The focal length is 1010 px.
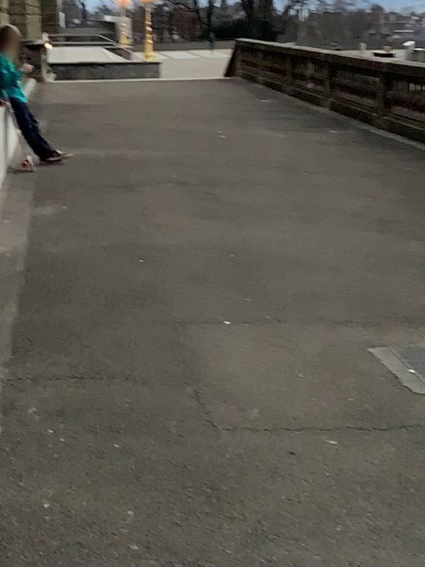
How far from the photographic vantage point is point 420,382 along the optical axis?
4883mm

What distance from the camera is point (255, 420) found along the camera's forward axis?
14.4 feet

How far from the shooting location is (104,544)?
3.39 metres

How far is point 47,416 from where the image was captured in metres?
4.33
